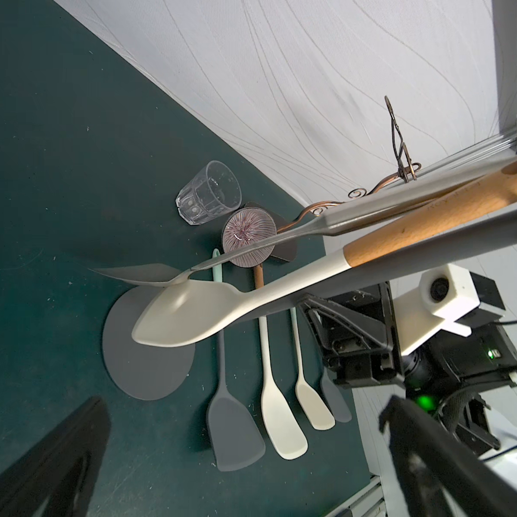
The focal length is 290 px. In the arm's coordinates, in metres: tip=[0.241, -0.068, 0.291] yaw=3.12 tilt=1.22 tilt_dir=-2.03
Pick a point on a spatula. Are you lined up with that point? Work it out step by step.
Spatula: pixel (331, 264)
Where the gripper would land if lowered vertically: (2, 428)
Error right in the image ≈ 0.095 m
Error up in the image ≈ 0.092 m
Image right, in the arm's axes = (cos(yaw), sin(yaw)) = (cos(3.12), sin(3.12)) = (-1.000, 0.022)
Image up, in the arm's axes = (-sin(yaw), cos(yaw)) = (-0.022, -1.000)
Move = error right * image right + error up * image up = 0.095 * (-1.000, 0.022) + 0.092 * (-0.022, -1.000) = (-0.097, -0.090) m
Target = tip + move = (0.241, -0.068) + (-0.097, -0.090) = (0.144, -0.158) m
Length of the move = sqrt((-0.097)^2 + (-0.090)^2) = 0.132 m
Lined up (within 0.02 m)? 0.132 >= 0.02, so no
